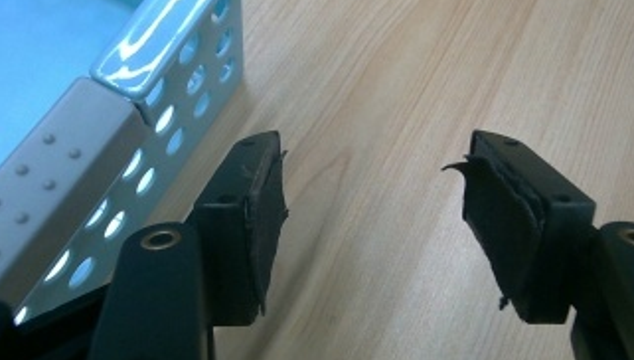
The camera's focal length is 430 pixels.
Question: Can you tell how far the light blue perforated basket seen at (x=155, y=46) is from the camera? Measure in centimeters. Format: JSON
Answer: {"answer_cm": 7.9}

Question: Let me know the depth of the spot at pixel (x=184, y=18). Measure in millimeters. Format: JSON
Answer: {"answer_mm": 82}

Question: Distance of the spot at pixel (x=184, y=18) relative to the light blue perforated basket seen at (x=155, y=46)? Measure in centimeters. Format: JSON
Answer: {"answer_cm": 0.8}

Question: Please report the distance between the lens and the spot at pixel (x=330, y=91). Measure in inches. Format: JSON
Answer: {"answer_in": 6.8}

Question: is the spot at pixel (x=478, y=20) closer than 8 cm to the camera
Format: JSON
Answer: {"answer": false}

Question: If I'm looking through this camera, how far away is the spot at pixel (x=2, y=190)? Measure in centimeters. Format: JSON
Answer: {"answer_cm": 6.8}

